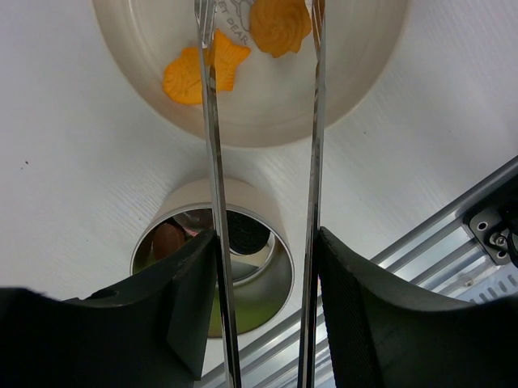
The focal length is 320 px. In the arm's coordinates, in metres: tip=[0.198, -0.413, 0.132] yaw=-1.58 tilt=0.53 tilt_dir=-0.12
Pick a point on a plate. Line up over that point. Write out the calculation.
Plate: pixel (267, 121)
Going straight down, the gripper lands at: (256, 169)
Error right in the picture ≈ 0.009 m
Error up in the picture ≈ 0.040 m
Picture right, in the arm's axes = (cos(yaw), sin(yaw)) = (cos(-1.58), sin(-1.58)) = (-0.009, -1.000)
Picture up, in the arm's axes = (-sin(yaw), cos(yaw)) = (1.000, -0.009)
Move = error right * picture right + error up * picture up = 0.009 * (-0.009, -1.000) + 0.040 * (1.000, -0.009) = (0.040, -0.009) m
Target = tip + move = (0.198, -0.413) + (0.040, -0.009) = (0.238, -0.422) m
Length of the move = sqrt(0.040^2 + (-0.009)^2) = 0.041 m
Lined up to begin with (within 0.02 m)? 0.041 >= 0.02, so no
